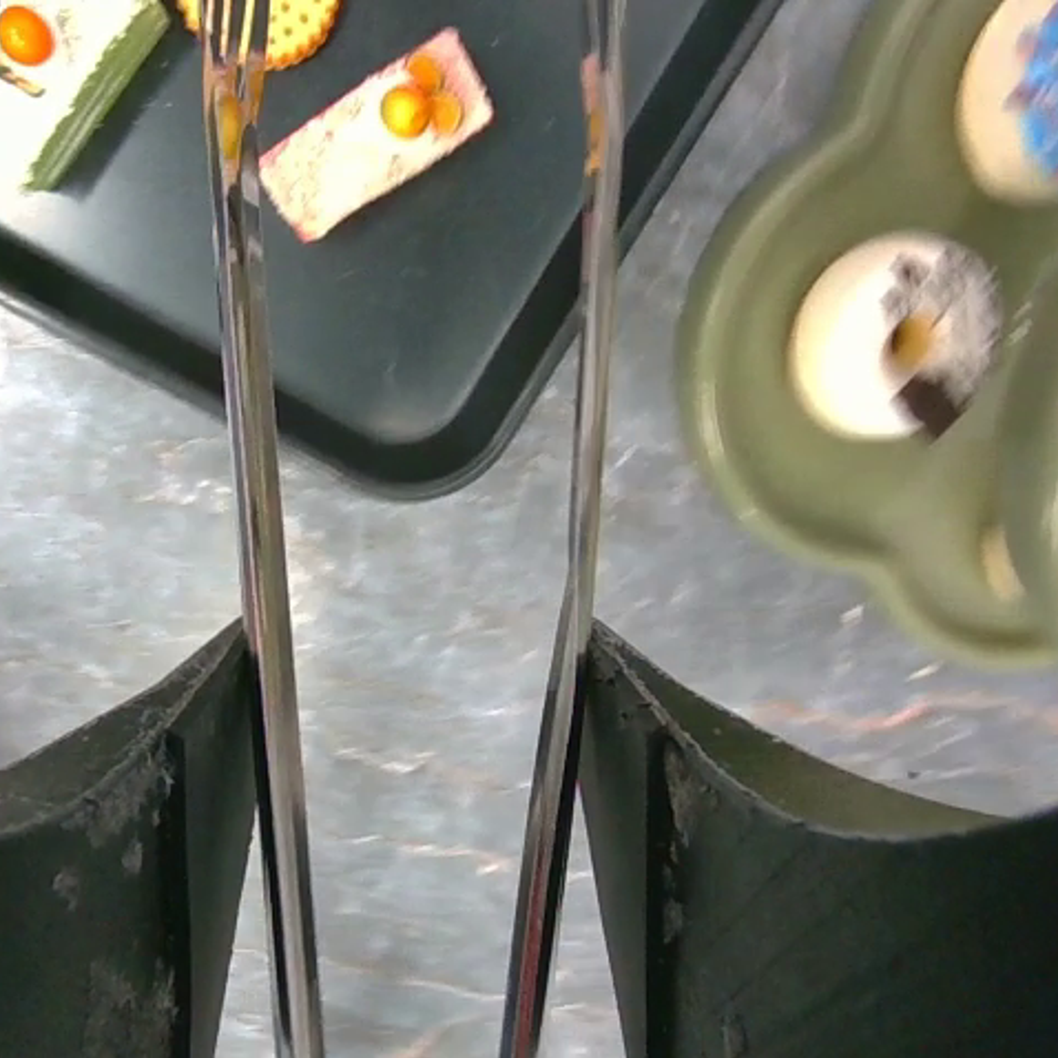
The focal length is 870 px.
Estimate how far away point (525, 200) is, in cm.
28.6
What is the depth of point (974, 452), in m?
0.331
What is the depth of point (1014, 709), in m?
0.383
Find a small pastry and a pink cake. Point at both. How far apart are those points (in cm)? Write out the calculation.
Small pastry: at (897, 330), depth: about 28.8 cm
Pink cake: at (339, 160), depth: about 24.4 cm
Offset in the image plane: about 18.6 cm
Depth offset = 28.8 - 24.4 = 4.4 cm
Total distance = sqrt(offset in the image plane^2 + depth offset^2) = sqrt(18.6^2 + 4.4^2) = 19.1 cm
